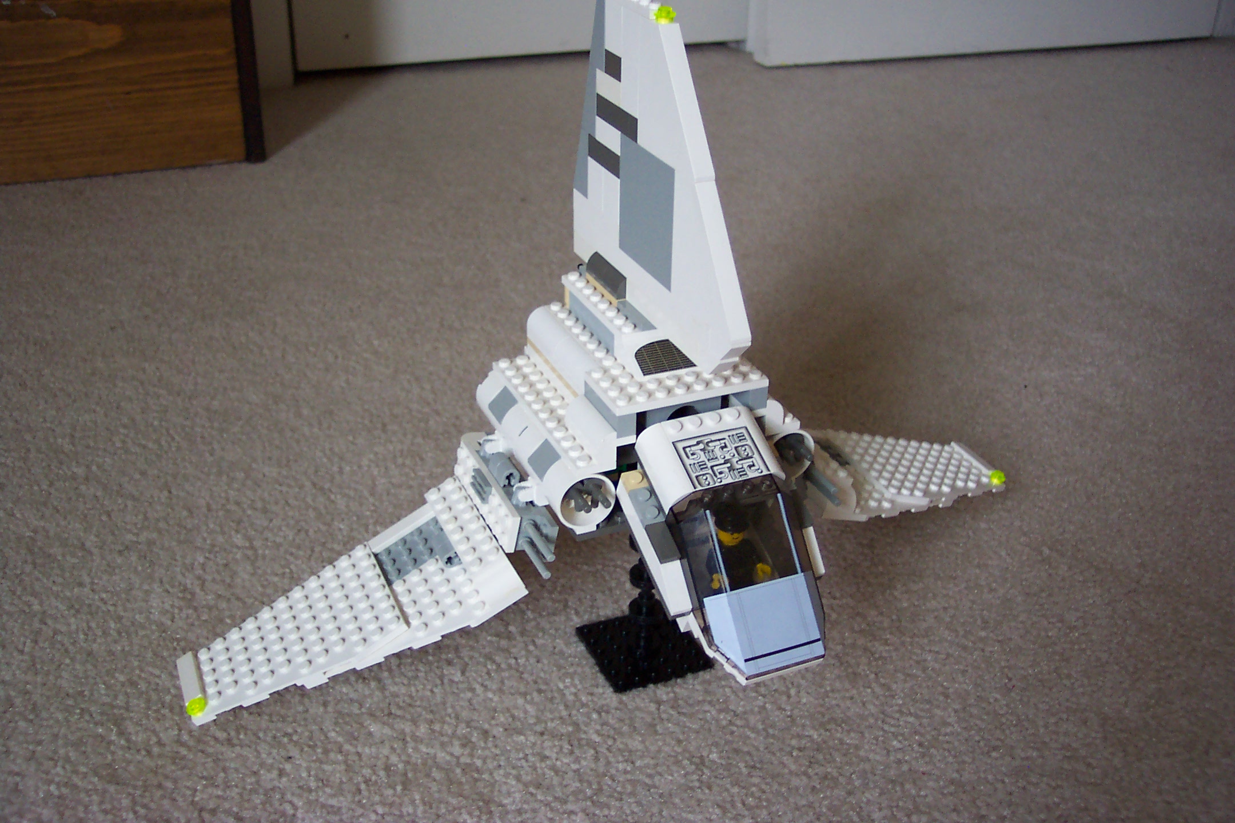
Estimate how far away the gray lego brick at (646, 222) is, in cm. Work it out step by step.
Edge pixels: (622, 135), (669, 289)
Real size ≈ 6.1 cm
Size in the image = √((669 − 622)² + (289 − 135)²) = 161 px
Focal length ≈ 1300 px
Depth = focal length × real size ÷ size in the image = 1300 × 6.1 ÷ 161 = 49.3 cm
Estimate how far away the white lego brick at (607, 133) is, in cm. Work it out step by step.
Edge pixels: (595, 116), (619, 155)
Real size ≈ 1.8 cm
Size in the image = √((619 − 595)² + (155 − 116)²) = 46 px
Depth = focal length × real size ÷ size in the image = 1300 × 1.8 ÷ 46 = 50.9 cm
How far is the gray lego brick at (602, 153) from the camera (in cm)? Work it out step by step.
Edge pixels: (590, 134), (619, 178)
Real size ≈ 2.1 cm
Size in the image = √((619 − 590)² + (178 − 134)²) = 53 px
Depth = focal length × real size ÷ size in the image = 1300 × 2.1 ÷ 53 = 51.5 cm
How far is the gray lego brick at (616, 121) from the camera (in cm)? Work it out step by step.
Edge pixels: (595, 104), (637, 131)
Real size ≈ 1.9 cm
Size in the image = √((637 − 595)² + (131 − 104)²) = 50 px
Depth = focal length × real size ÷ size in the image = 1300 × 1.9 ÷ 50 = 49.4 cm
